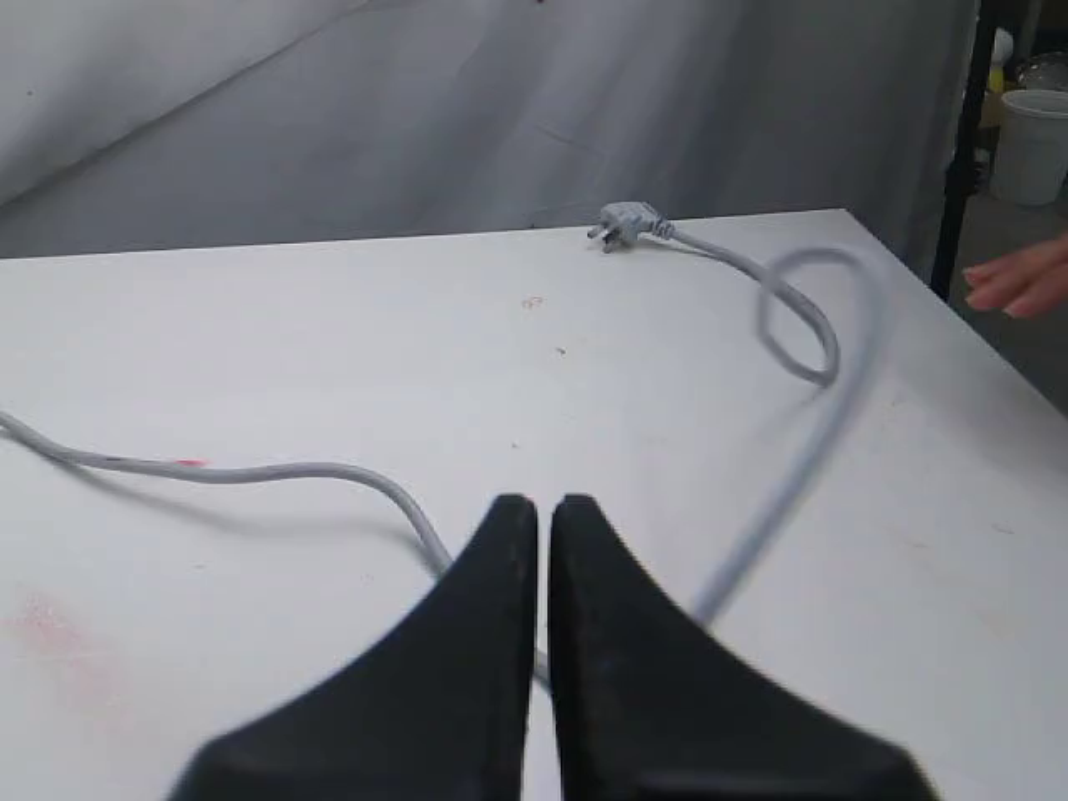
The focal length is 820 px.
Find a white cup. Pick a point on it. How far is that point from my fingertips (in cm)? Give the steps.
Where the fingertips would meet: pixel (543, 595), depth ≈ 12.0 cm
White cup: pixel (1035, 147), depth ≈ 233.1 cm
Forward = object depth - fingertip depth = 233.1 - 12.0 = 221.1 cm
Right of the fingertips ≈ 141.1 cm
Down from the fingertips ≈ -64.2 cm
Total distance = √(forward² + right² + down²) = √(221.1² + 141.1² + (-64.2)²) = 270.0 cm
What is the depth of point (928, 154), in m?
0.93
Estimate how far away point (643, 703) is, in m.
0.06
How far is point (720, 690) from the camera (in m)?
0.07
